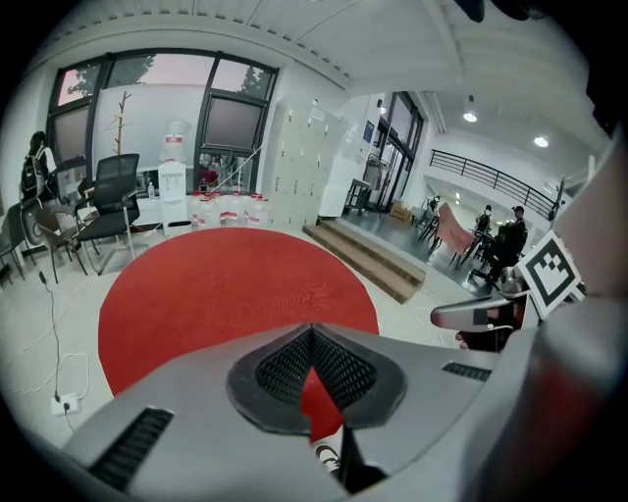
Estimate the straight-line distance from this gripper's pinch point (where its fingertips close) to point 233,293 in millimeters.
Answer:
169

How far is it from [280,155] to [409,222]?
5.13m

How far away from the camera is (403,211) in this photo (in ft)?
15.18

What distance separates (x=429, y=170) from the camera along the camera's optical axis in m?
4.87

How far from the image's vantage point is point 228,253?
0.995 feet

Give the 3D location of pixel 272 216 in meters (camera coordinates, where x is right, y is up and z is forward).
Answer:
(-0.486, 0.500, 1.916)

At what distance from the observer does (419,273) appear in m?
1.48

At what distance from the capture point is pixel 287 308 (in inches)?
8.69

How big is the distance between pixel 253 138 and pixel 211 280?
2.52m

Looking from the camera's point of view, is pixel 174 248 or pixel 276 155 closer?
pixel 174 248

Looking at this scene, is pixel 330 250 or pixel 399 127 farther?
pixel 399 127

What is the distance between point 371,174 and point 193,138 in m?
3.46

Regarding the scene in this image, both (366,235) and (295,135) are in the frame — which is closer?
(295,135)

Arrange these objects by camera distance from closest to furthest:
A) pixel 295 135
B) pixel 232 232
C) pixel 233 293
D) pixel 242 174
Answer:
pixel 233 293 < pixel 232 232 < pixel 295 135 < pixel 242 174

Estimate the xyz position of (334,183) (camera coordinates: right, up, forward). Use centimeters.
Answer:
(40.5, 110.7, 219.7)

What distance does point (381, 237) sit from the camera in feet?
6.75

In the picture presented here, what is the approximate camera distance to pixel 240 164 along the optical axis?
1.95m

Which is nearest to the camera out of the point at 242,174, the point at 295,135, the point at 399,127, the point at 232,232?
the point at 232,232

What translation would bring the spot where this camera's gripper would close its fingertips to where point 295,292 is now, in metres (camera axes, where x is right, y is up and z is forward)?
(-0.030, -0.016, 0.143)

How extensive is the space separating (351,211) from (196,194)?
10.077ft

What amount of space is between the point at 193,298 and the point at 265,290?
11.5 cm

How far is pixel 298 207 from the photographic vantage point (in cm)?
209.1

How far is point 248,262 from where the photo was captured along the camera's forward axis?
29.7 cm

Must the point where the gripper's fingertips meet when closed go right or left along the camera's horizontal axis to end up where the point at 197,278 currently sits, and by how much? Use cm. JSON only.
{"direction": "left", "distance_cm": 20.0}

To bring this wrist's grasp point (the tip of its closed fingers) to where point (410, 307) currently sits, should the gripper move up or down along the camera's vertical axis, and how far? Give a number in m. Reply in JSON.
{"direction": "down", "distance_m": 0.470}

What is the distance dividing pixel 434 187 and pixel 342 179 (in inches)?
244.82

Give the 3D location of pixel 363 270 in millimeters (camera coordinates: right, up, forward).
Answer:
(600, -184, 1550)
